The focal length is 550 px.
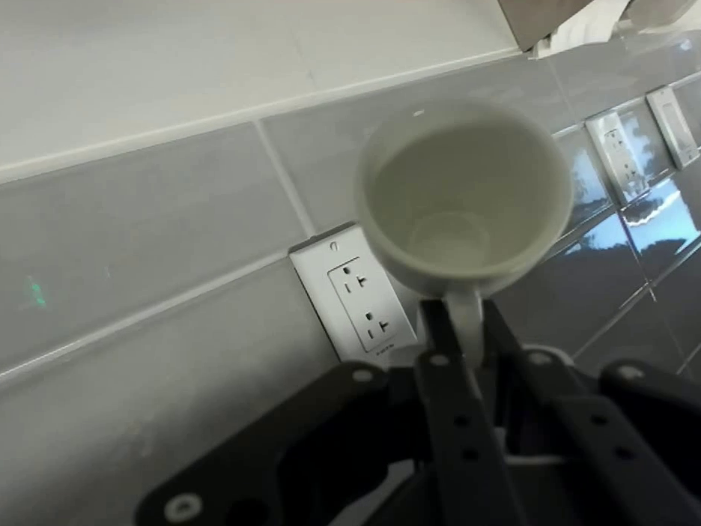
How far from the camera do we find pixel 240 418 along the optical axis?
0.375m

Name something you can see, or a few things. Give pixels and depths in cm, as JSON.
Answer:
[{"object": "white tea cup", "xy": [455, 279], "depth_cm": 15.3}]

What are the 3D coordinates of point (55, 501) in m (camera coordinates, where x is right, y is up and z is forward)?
(-0.166, -0.134, 0.312)

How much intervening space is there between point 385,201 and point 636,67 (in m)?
0.756

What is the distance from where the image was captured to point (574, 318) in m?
0.575

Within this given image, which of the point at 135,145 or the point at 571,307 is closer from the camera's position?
the point at 135,145

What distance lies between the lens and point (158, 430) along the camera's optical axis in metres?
0.351

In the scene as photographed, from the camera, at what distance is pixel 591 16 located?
55.2cm

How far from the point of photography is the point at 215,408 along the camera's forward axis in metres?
0.370

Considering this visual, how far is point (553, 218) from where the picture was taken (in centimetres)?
15.5

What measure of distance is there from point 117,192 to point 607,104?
2.014 feet

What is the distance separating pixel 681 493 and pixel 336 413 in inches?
2.25

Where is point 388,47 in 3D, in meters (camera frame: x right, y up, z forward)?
(0.035, 0.200, 0.510)

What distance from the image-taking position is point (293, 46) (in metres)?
0.449

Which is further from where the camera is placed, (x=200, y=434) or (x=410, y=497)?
(x=200, y=434)

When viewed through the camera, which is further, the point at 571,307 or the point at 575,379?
the point at 571,307

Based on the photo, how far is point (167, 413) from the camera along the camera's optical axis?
0.356 meters

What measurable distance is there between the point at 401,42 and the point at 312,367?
317mm
